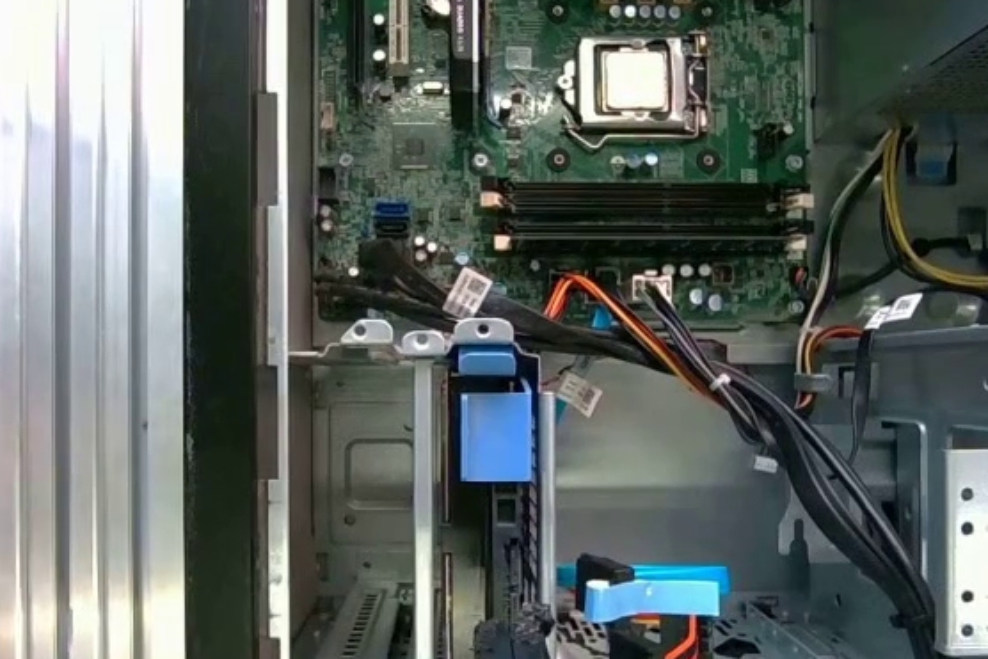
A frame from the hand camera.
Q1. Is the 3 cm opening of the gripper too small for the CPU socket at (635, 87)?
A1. yes

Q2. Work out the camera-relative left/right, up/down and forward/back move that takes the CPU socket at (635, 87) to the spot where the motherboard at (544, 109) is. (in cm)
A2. left by 4.4, down by 0.9, forward by 0.4

